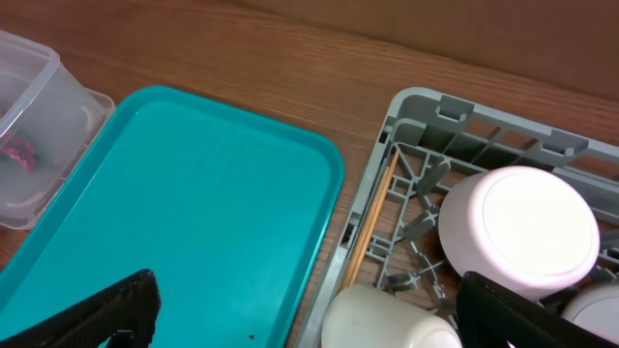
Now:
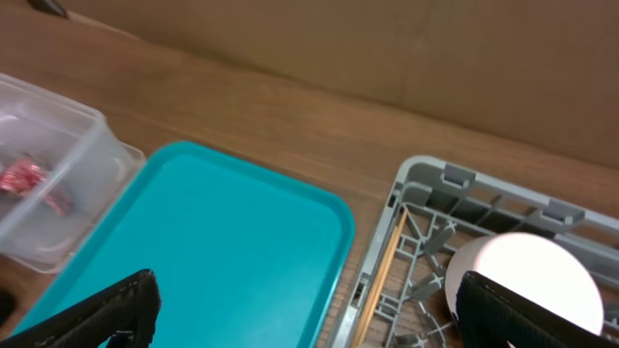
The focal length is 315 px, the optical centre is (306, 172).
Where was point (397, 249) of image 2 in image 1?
[389, 191]
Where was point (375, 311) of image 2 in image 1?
[366, 253]
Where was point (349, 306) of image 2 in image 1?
[339, 247]
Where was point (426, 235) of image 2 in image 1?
[418, 175]
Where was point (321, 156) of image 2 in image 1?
[307, 96]
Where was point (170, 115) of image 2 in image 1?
[140, 57]
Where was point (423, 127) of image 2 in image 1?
[416, 61]
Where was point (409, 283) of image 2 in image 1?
[401, 224]
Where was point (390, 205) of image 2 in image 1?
[381, 141]
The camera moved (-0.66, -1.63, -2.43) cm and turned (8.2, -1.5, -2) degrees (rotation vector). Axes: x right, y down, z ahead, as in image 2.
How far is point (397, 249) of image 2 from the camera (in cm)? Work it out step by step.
In image 1: (389, 191)
Lens distortion: small
With the camera's turn undone = (389, 191) rotated by (-8.2, 1.5, 2) degrees = (398, 240)
Shift in y = 240 - 249 = -9 px, too small to triangulate
Depth by eye ≈ 35.4 cm
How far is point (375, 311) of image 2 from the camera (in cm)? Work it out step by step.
In image 1: (366, 253)
Lens distortion: small
With the camera's turn undone = (366, 253) rotated by (-8.2, 1.5, 2) degrees = (374, 306)
Shift in y = 306 - 311 = -5 px, too small to triangulate
Depth by eye ≈ 32.5 cm
